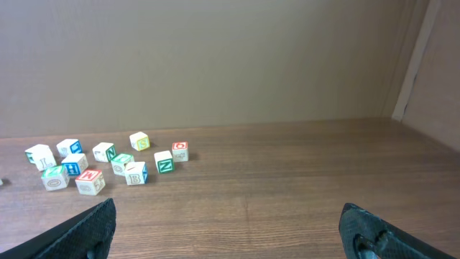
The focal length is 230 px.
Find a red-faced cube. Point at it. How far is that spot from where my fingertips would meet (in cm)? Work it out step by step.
Where the fingertips would meet: at (227, 214), depth ≈ 9.5 cm
Red-faced cube: at (90, 182), depth ≈ 38.0 cm
Ahead = object depth − fingertip depth = 38.0 − 9.5 = 28.5 cm
Right of the fingertips ≈ -22.6 cm
Down from the fingertips ≈ 5.3 cm
Straight-line distance = √(ahead² + right² + down²) = √(28.5² + (-22.6)² + 5.3²) = 36.8 cm
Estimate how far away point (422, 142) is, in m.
0.532
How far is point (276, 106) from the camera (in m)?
0.632
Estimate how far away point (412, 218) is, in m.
0.331
